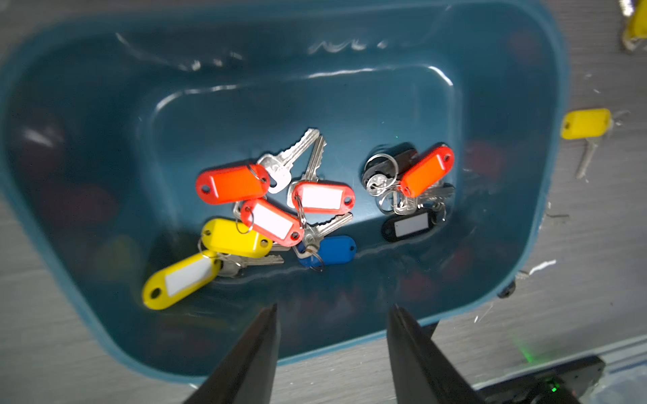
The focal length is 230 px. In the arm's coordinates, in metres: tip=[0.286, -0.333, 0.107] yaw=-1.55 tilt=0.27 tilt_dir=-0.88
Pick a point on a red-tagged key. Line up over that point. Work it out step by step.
Red-tagged key: at (234, 184)
Going straight down, the gripper lands at: (304, 236)
Gap right in the picture ≈ -0.044 m
Gap up in the picture ≈ 0.040 m
Picture right, in the arm's axes = (cos(yaw), sin(yaw)) = (cos(-1.55), sin(-1.55)) = (0.021, -1.000)
Picture up, in the arm's axes = (-sin(yaw), cos(yaw)) = (1.000, 0.021)
Move = gap right × picture right + gap up × picture up = -0.044 × (0.021, -1.000) + 0.040 × (1.000, 0.021) = (0.039, 0.045) m
Goal = tip + move = (0.286, -0.333) + (0.039, 0.045) = (0.325, -0.288) m
Distance to move = √(0.039² + 0.045²) = 0.060 m
Lined up before the move (within 0.02 m)? 0.060 ≥ 0.02, so no
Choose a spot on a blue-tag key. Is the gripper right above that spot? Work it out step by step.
Blue-tag key: at (338, 248)
Going straight down, the gripper lands at: (304, 236)
Gap right in the picture ≈ 0.026 m
Gap up in the picture ≈ -0.013 m
Picture right, in the arm's axes = (cos(yaw), sin(yaw)) = (cos(-1.55), sin(-1.55)) = (0.021, -1.000)
Picture up, in the arm's axes = (-sin(yaw), cos(yaw)) = (1.000, 0.021)
Move = gap right × picture right + gap up × picture up = 0.026 × (0.021, -1.000) + (-0.013) × (1.000, 0.021) = (-0.012, -0.026) m
Goal = tip + move = (0.286, -0.333) + (-0.012, -0.026) = (0.274, -0.359) m
Distance to move = √((-0.012)² + (-0.026)²) = 0.029 m
Lined up (within 0.02 m)? 0.029 ≥ 0.02, so no
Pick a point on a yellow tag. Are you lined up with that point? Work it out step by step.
Yellow tag: at (174, 282)
Going straight down, the gripper lands at: (304, 236)
Gap right in the picture ≈ -0.083 m
Gap up in the picture ≈ -0.012 m
Picture right, in the arm's axes = (cos(yaw), sin(yaw)) = (cos(-1.55), sin(-1.55)) = (0.021, -1.000)
Picture up, in the arm's axes = (-sin(yaw), cos(yaw)) = (1.000, 0.021)
Move = gap right × picture right + gap up × picture up = -0.083 × (0.021, -1.000) + (-0.012) × (1.000, 0.021) = (-0.014, 0.083) m
Goal = tip + move = (0.286, -0.333) + (-0.014, 0.083) = (0.272, -0.250) m
Distance to move = √((-0.014)² + 0.083²) = 0.084 m
Lined up (within 0.02 m)? 0.084 ≥ 0.02, so no
